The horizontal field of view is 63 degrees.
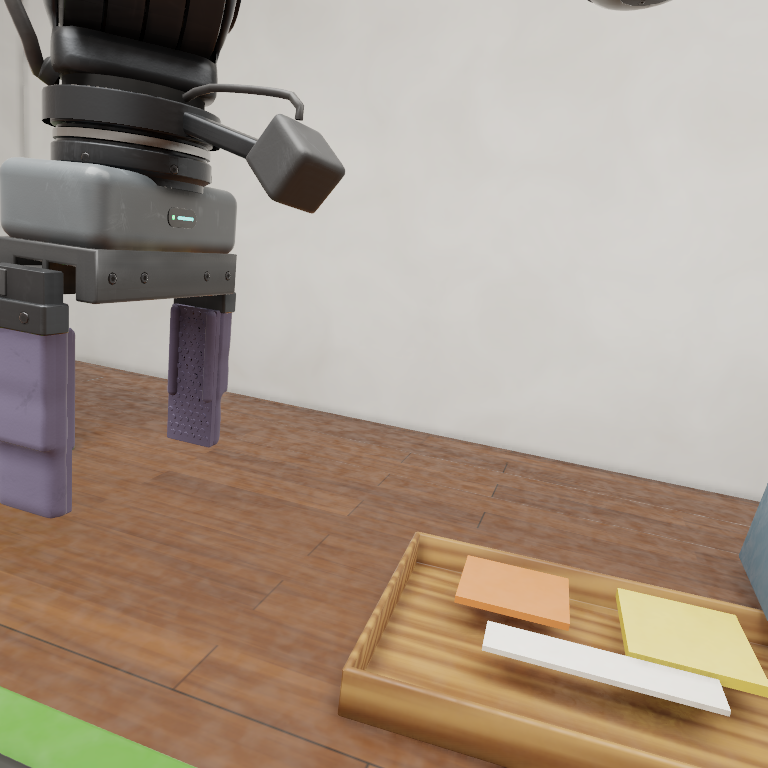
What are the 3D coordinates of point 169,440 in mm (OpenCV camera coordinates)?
(-756, 199, 2207)

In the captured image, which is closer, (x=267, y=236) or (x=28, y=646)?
(x=28, y=646)

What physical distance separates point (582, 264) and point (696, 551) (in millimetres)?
1083

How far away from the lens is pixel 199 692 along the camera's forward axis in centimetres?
104.7

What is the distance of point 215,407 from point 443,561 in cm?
126.7

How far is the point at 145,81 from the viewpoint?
246mm

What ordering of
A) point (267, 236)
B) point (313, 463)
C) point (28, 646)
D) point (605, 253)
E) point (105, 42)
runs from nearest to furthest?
point (105, 42), point (28, 646), point (313, 463), point (605, 253), point (267, 236)

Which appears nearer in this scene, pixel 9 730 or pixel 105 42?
pixel 105 42

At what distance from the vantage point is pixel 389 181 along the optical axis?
2.517 metres

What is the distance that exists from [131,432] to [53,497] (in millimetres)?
2152

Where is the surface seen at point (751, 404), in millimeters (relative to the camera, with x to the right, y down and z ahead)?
(1315, 73, 2240)

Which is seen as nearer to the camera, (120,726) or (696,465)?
(120,726)

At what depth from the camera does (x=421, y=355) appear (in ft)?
8.535

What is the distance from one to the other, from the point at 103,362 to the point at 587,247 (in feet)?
7.691

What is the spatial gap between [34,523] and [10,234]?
1529mm

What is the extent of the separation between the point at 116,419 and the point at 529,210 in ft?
5.735

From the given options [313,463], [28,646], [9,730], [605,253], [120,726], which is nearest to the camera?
[9,730]

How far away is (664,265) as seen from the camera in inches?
88.64

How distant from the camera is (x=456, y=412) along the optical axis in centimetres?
259.6

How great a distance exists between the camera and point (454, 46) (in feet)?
7.706

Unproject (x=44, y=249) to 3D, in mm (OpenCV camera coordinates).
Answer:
(-126, -50, 233)

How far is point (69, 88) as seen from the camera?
0.761 ft

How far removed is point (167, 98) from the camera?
24.5 centimetres
